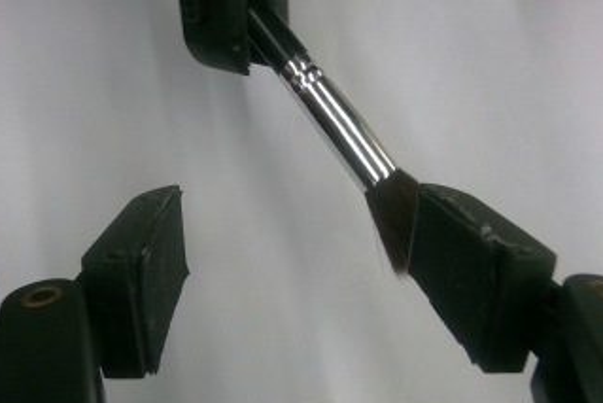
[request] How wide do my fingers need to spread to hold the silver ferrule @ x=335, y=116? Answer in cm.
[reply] 1.1 cm or so.
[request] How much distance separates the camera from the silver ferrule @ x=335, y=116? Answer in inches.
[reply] Estimated at 4.9 in.
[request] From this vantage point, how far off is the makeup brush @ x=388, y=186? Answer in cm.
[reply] About 10.9 cm from the camera.
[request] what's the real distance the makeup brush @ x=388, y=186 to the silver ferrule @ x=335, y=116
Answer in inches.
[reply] My estimate is 1.2 in.
